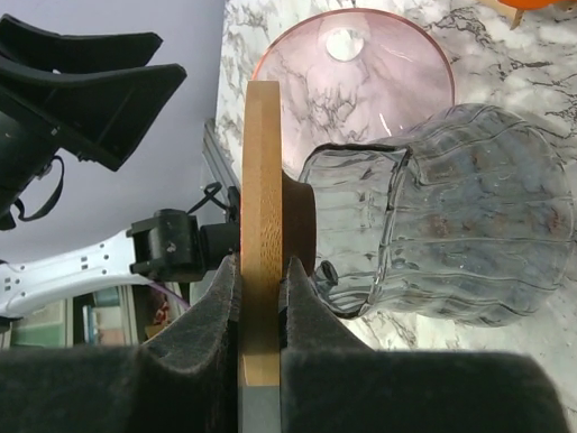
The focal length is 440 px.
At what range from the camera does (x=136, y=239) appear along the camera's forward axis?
1.787 feet

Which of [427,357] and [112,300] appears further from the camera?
[112,300]

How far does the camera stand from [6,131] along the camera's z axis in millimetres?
301

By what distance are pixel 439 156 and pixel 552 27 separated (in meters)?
0.08

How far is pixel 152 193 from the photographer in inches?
33.53

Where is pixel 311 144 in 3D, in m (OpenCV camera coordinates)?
(0.022, -0.068, 0.414)

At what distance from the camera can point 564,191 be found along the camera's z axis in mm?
188

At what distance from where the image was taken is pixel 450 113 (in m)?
0.22

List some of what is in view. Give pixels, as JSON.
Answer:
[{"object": "glass dripper", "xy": [452, 222]}]

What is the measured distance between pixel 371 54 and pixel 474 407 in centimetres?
31.5

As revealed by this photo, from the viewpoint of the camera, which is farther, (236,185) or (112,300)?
(112,300)

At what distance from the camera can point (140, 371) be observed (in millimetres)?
42

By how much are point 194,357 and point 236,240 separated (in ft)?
1.69

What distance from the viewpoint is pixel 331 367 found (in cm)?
3.6

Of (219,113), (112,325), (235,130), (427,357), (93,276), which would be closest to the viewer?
(427,357)

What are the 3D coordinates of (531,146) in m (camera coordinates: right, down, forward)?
(0.103, -0.030, 0.185)

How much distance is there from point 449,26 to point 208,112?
0.60 metres

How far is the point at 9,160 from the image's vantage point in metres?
0.31
